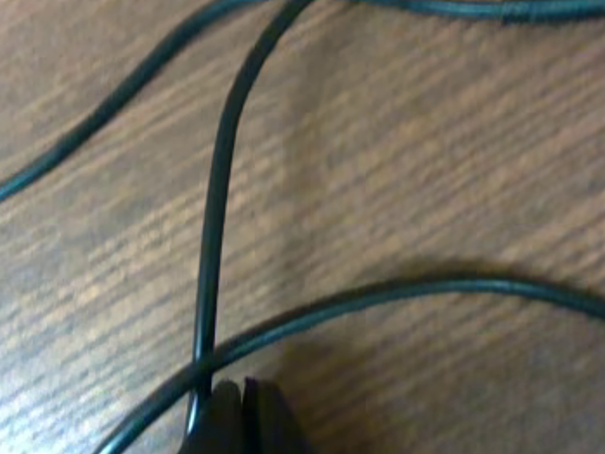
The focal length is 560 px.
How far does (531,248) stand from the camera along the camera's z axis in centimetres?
10.1

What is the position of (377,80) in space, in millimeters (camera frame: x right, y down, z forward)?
(15, -29, 113)

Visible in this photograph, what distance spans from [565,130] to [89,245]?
95 mm

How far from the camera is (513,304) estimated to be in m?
0.099

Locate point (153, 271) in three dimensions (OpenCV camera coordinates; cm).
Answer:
(-3.0, 0.9, 11.1)

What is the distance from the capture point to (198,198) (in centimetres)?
11.4

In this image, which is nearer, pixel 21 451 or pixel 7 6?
pixel 21 451

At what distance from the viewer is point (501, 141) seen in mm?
106

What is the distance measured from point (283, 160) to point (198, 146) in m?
0.019

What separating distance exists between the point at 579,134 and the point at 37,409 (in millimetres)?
115

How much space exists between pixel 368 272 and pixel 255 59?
0.162 ft

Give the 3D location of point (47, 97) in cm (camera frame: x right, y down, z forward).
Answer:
(-6.0, -3.1, 12.6)

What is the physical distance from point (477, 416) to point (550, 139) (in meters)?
0.050

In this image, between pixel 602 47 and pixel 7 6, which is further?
pixel 7 6

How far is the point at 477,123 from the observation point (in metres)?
0.108

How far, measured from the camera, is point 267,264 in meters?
0.108

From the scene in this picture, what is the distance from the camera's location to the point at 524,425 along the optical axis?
9.4 centimetres

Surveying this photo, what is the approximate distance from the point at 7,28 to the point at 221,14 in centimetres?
5.7

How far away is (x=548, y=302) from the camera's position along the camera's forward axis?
0.319ft

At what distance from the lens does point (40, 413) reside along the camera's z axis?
10.8 centimetres
